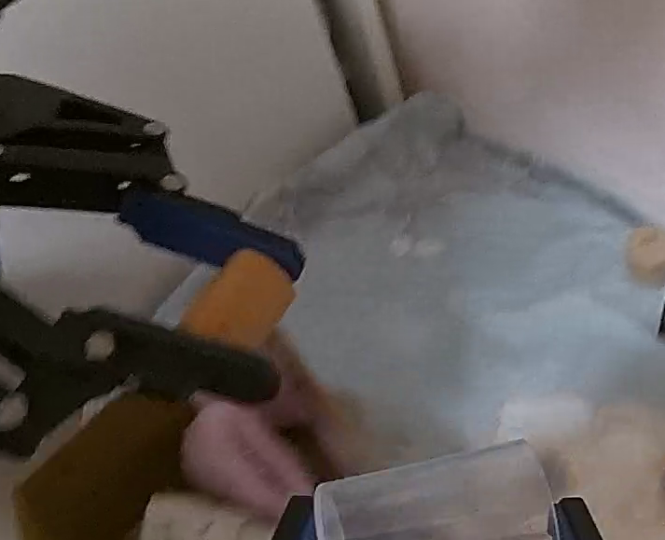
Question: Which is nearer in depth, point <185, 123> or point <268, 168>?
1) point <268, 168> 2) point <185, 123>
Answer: 2

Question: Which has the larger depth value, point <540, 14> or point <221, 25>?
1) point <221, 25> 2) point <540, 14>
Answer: 1

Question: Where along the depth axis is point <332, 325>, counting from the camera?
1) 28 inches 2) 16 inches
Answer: 2

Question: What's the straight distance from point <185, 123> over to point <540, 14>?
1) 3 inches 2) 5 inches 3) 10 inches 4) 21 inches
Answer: 3

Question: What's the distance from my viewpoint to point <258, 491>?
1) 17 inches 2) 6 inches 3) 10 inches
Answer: 3

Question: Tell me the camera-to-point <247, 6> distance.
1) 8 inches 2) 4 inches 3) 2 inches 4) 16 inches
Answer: 4

